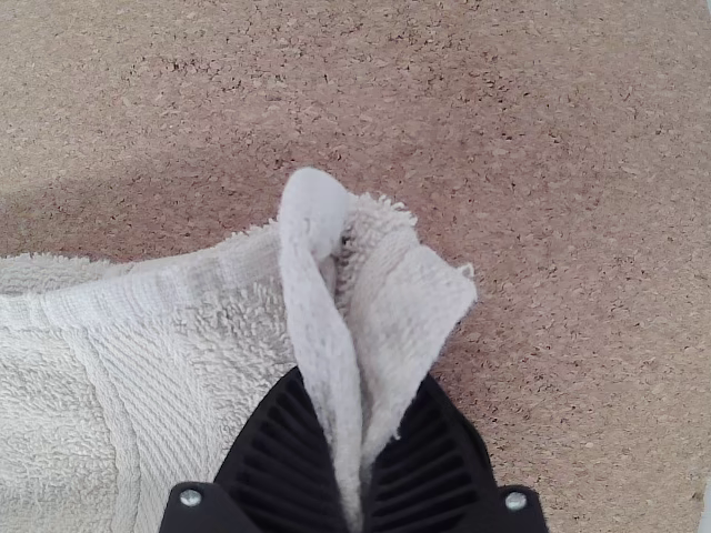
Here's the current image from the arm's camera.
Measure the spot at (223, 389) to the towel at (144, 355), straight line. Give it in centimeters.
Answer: approximately 2 cm
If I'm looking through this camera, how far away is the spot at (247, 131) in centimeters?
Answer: approximately 13 cm
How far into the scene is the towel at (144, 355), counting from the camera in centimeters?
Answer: approximately 13 cm
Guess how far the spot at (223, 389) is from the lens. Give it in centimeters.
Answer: approximately 13 cm
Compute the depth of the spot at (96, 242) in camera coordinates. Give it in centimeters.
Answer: approximately 13 cm
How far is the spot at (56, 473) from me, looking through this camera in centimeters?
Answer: approximately 13 cm
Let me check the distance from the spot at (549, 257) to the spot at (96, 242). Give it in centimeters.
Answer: approximately 10 cm
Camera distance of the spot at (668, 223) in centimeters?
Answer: approximately 12 cm
